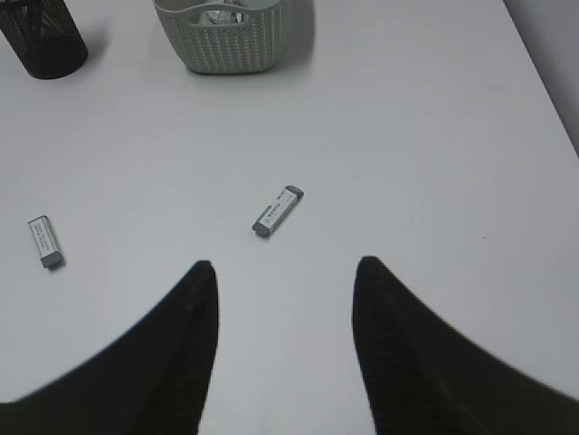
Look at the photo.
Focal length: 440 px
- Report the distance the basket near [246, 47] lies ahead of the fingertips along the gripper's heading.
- Approx. 42.0 centimetres.
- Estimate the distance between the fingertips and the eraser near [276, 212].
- Approximately 28.5 centimetres.
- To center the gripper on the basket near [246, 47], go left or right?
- Left!
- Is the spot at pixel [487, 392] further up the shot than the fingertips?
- No.
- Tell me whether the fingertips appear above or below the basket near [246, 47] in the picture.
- Below.
